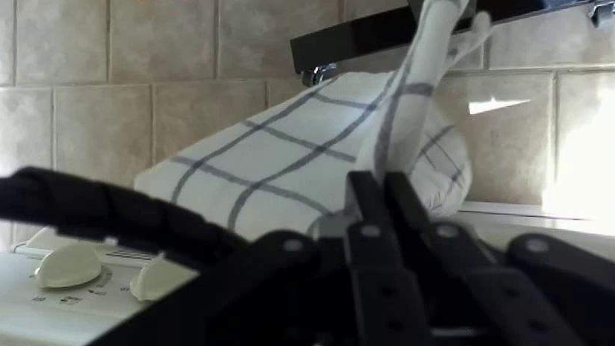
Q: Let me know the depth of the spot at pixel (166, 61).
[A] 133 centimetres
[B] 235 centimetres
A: A
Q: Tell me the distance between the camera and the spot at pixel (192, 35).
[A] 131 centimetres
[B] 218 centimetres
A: A
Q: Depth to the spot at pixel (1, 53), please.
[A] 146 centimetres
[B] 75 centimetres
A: A
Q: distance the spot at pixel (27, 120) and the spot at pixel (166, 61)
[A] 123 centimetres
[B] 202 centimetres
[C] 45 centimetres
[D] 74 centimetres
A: C
